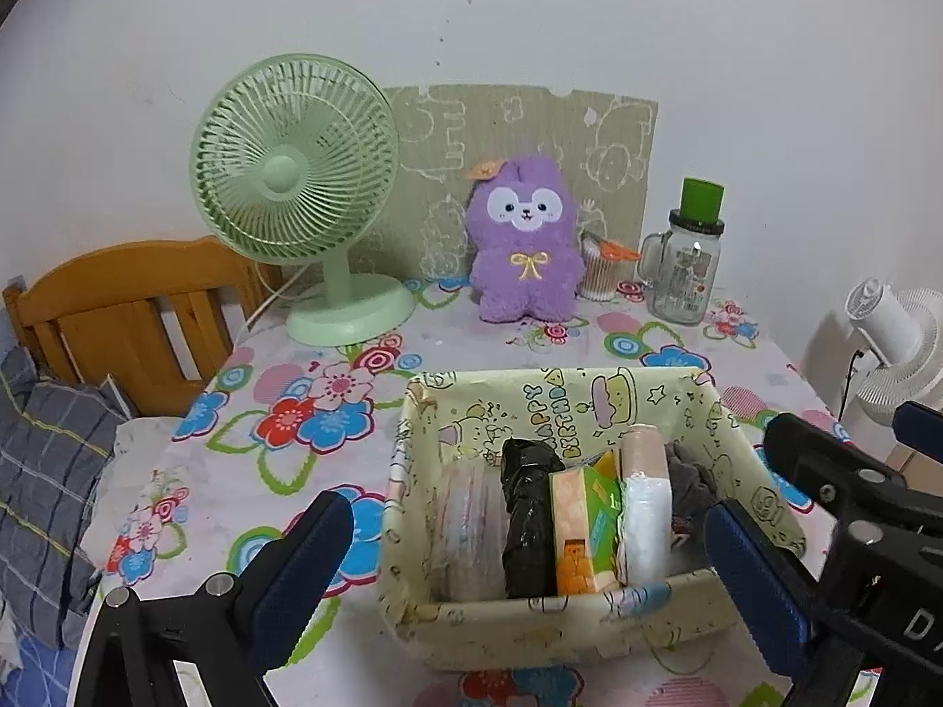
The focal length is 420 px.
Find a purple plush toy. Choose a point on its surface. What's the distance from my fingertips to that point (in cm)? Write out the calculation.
Where the fingertips would meet: pixel (525, 485), depth: about 13.1 cm
Purple plush toy: pixel (525, 248), depth: about 47.6 cm
Forward = object depth - fingertip depth = 47.6 - 13.1 = 34.5 cm
Right of the fingertips: about -0.1 cm
Down from the fingertips: about -18.1 cm
Straight-line distance = sqrt(forward^2 + right^2 + down^2) = sqrt(34.5^2 + (-0.1)^2 + (-18.1)^2) = 39.0 cm
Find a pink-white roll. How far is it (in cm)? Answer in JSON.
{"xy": [646, 513], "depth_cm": 20.5}
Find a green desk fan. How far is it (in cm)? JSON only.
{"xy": [294, 196], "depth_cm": 31.2}
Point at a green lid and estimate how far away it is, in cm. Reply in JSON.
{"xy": [702, 201], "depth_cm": 44.3}
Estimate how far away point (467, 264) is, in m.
0.61
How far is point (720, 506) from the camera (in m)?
0.10
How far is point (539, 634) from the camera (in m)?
0.14
